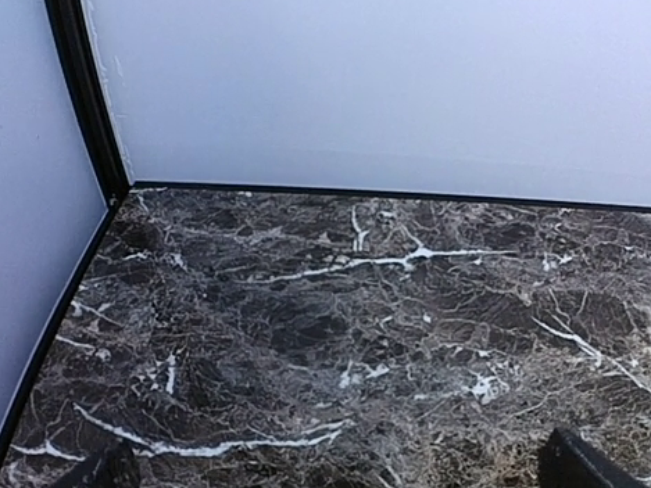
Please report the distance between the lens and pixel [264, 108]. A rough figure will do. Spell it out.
Twenty inches.
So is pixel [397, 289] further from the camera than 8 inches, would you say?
Yes.
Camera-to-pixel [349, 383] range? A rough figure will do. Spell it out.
Fifteen inches.
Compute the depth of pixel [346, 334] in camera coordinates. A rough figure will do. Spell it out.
Seventeen inches.
